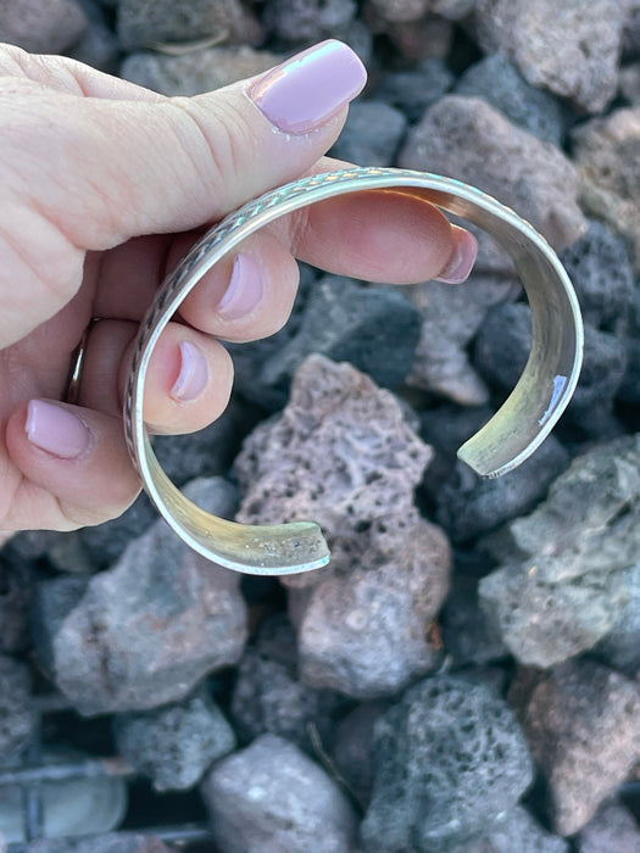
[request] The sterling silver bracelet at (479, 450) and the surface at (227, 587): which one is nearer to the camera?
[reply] It looks like the sterling silver bracelet at (479, 450) is nearer.
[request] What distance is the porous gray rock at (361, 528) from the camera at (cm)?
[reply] Approximately 24.8 cm.
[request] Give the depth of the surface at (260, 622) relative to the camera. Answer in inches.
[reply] It's roughly 11.0 in from the lens.
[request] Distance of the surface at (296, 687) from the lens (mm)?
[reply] I'd say 263 mm.
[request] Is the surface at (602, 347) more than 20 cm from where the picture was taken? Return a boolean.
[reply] true
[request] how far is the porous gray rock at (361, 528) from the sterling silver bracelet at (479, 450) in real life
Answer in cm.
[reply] Best guess: 6.1 cm.
